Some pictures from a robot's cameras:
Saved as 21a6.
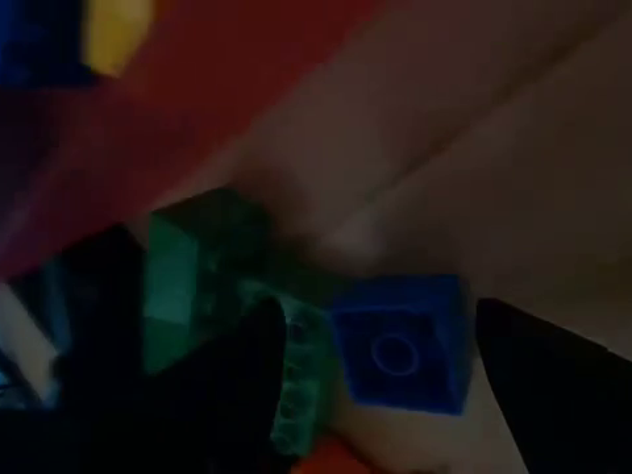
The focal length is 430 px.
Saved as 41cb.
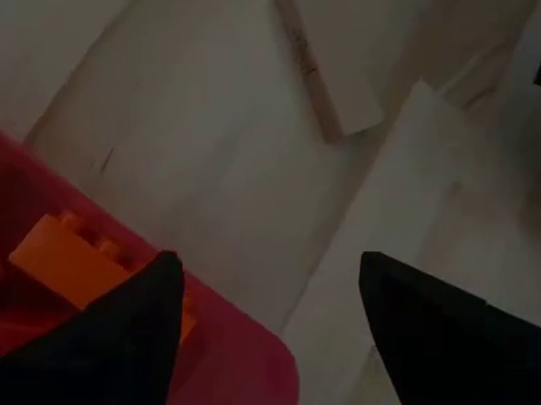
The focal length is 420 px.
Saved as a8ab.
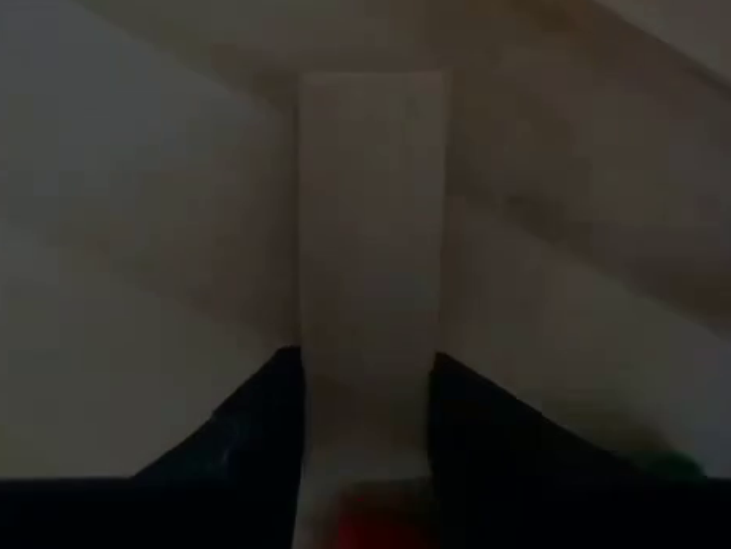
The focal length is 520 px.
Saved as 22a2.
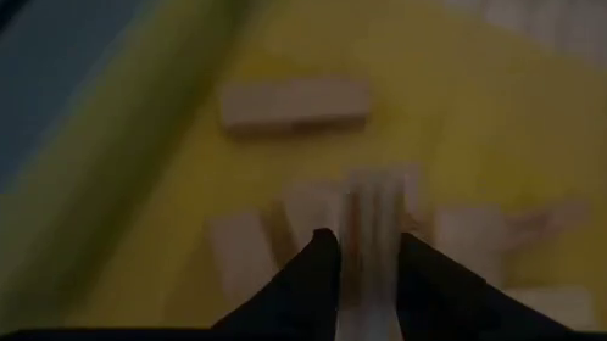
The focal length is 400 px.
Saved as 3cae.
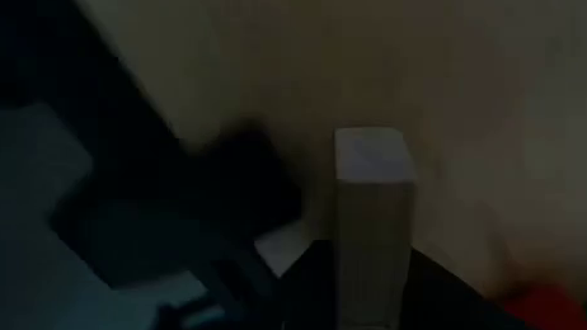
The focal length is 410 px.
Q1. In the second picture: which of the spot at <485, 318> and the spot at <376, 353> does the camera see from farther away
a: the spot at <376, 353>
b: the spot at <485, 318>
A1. a

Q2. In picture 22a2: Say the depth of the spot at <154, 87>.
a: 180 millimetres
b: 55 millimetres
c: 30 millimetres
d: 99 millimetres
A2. a

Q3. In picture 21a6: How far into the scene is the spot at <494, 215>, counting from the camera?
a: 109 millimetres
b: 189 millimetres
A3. a

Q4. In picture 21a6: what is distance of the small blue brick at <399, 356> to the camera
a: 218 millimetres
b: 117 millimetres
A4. b

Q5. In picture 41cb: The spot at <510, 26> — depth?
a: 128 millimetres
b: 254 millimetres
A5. b

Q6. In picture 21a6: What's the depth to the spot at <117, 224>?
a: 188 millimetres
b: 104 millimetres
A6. a

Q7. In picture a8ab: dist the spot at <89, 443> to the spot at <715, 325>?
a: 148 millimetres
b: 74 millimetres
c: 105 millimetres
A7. a

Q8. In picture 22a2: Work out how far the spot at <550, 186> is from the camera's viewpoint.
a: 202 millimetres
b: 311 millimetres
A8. a

